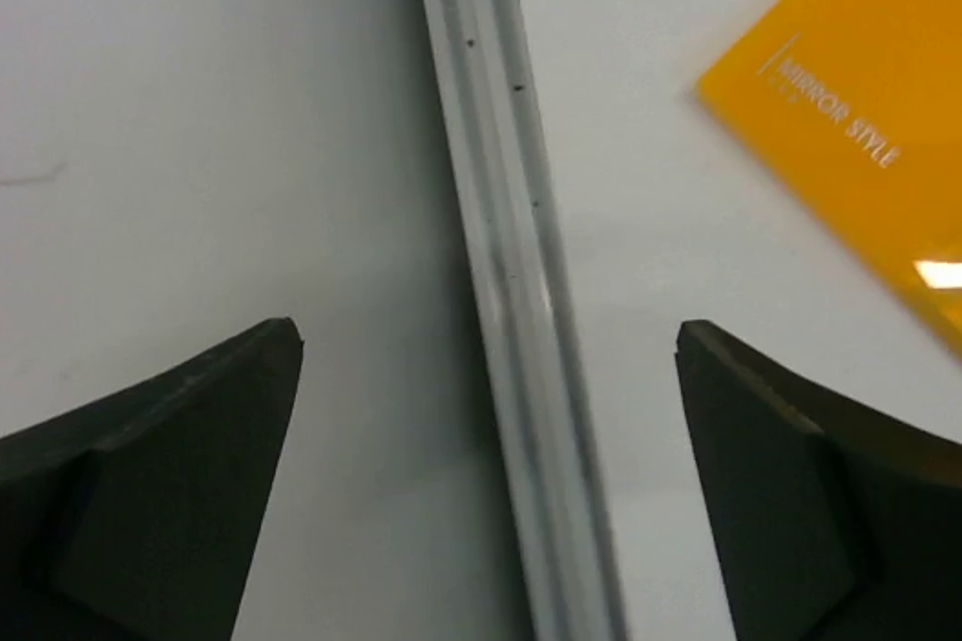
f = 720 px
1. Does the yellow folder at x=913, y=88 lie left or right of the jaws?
right
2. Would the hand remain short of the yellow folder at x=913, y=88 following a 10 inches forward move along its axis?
no
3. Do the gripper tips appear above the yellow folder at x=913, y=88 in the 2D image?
no
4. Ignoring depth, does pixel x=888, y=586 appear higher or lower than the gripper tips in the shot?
lower
